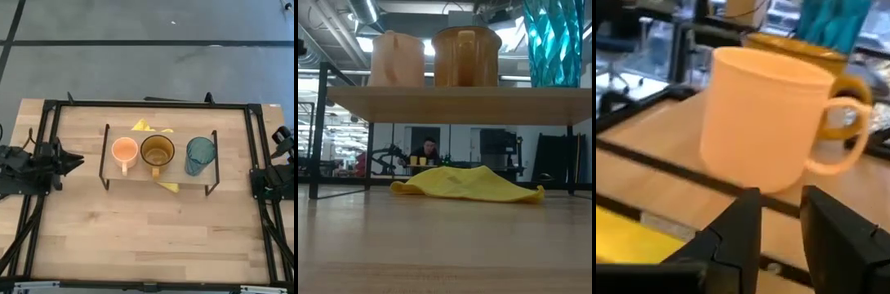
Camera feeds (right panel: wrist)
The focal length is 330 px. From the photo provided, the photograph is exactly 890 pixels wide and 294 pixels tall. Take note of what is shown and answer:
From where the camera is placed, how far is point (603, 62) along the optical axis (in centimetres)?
285.4

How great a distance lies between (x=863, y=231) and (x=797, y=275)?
0.115 meters

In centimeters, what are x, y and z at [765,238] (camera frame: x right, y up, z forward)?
(1.3, -5.4, 19.0)

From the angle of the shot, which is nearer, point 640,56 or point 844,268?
point 844,268

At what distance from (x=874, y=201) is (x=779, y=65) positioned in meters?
0.388

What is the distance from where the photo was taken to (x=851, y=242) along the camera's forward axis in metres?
0.068

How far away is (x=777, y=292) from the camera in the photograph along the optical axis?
33.3cm

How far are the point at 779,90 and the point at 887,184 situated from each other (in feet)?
1.625

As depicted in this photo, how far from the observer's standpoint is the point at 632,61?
2750mm

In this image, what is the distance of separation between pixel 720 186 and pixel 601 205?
8.1cm

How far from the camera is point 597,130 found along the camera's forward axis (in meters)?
0.535

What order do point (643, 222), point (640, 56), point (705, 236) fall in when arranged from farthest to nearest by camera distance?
1. point (640, 56)
2. point (643, 222)
3. point (705, 236)

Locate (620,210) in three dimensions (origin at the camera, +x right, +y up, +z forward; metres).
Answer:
(-0.074, -0.038, 0.196)

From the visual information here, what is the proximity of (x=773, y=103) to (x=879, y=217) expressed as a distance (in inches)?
15.19

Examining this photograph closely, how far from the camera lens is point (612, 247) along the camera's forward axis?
0.332 meters

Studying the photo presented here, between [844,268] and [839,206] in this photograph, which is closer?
[844,268]

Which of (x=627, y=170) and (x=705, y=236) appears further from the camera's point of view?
(x=627, y=170)

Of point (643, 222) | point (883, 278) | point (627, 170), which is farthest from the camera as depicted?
point (627, 170)

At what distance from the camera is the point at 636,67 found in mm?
2763

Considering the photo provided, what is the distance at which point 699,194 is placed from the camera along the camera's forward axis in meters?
0.217

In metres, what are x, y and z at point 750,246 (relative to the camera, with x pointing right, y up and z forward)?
(0.002, -0.023, 0.075)

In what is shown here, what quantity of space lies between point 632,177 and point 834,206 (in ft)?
0.543

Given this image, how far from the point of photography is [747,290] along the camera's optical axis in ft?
0.230
